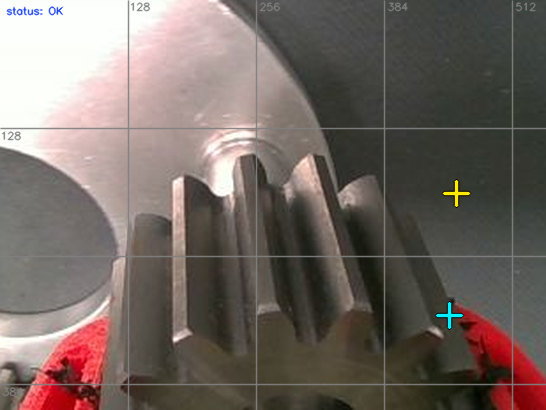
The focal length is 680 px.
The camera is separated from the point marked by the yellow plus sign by 5 inches.
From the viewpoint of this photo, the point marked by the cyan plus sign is 3 inches away.
